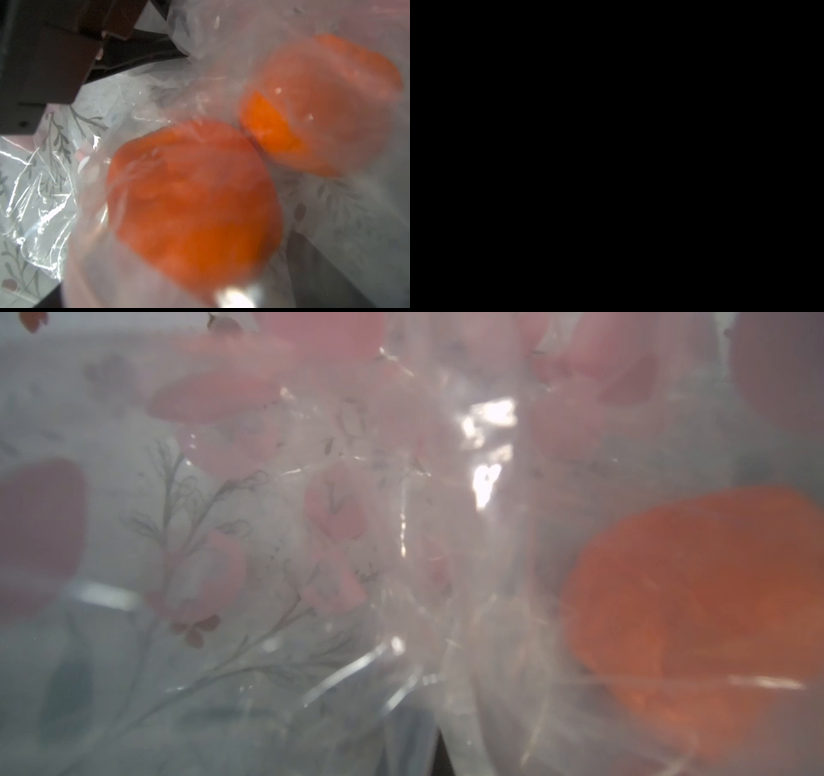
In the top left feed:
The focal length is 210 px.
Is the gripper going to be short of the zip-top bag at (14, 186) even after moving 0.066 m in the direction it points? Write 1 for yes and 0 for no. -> 0
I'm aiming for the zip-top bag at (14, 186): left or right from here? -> Left.
